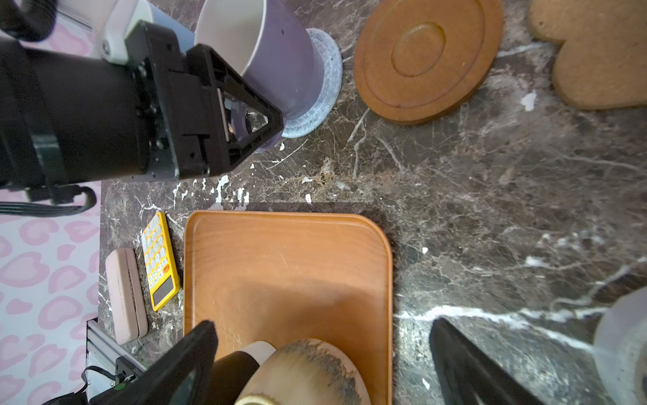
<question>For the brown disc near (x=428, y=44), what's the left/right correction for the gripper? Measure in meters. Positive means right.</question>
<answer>0.087</answer>
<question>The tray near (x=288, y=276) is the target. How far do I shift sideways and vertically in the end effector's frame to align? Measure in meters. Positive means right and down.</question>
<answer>-0.034, 0.094</answer>
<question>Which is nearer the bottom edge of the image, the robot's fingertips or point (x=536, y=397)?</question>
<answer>point (x=536, y=397)</answer>
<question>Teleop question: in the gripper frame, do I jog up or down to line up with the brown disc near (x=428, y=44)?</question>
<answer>up</answer>
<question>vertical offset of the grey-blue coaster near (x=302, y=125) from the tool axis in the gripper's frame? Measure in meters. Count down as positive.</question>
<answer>-0.047</answer>
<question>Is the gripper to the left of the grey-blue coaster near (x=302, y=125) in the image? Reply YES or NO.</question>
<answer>NO</answer>
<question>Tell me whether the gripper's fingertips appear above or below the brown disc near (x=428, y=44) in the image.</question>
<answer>below</answer>
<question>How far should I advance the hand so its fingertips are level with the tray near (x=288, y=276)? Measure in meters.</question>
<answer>0.130</answer>
